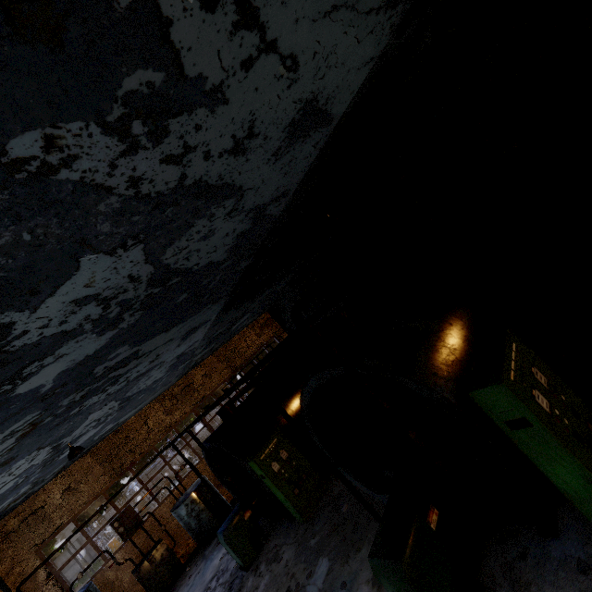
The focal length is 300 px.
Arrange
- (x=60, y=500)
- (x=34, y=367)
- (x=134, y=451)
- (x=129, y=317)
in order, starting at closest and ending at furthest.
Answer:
(x=34, y=367) → (x=129, y=317) → (x=60, y=500) → (x=134, y=451)

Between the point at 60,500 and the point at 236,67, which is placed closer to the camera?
the point at 236,67

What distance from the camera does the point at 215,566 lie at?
11.1 meters

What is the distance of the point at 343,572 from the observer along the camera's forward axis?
252 inches

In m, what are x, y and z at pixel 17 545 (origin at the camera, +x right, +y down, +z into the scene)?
(-11.06, 9.89, 11.74)

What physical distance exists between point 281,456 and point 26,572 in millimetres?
11636

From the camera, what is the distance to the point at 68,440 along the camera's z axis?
984cm

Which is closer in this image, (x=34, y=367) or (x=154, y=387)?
(x=34, y=367)

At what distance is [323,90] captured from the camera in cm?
447

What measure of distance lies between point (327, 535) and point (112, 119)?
967 cm

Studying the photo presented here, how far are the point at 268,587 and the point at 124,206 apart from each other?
390 inches

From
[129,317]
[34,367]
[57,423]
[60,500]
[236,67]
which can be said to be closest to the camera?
[236,67]

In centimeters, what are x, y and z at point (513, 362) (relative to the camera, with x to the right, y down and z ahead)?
(291, 88, 395)

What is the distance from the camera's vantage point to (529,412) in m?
3.51

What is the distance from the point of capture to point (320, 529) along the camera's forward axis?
8.18m

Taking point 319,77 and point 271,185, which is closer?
point 319,77

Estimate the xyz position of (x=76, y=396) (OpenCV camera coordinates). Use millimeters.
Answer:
(-5219, 2384, 7031)

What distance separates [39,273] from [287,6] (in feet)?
12.2

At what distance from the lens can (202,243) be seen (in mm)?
5555

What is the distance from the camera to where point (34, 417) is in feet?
20.3

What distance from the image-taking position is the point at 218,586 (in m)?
9.78

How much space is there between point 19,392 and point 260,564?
8.49 meters

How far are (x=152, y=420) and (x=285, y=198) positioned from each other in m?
15.0
